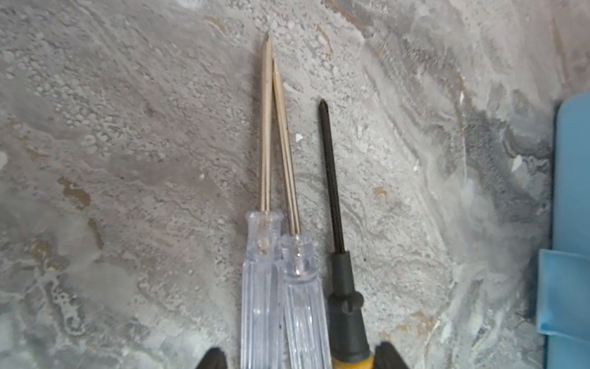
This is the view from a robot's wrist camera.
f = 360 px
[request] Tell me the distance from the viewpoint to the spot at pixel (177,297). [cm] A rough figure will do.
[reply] 14
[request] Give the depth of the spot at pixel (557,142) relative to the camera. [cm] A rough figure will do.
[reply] 24
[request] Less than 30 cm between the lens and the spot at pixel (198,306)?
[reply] Yes.
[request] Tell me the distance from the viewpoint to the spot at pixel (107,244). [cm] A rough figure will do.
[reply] 13
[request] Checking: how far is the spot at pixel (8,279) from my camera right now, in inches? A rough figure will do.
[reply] 5
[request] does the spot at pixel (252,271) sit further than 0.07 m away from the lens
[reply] Yes.
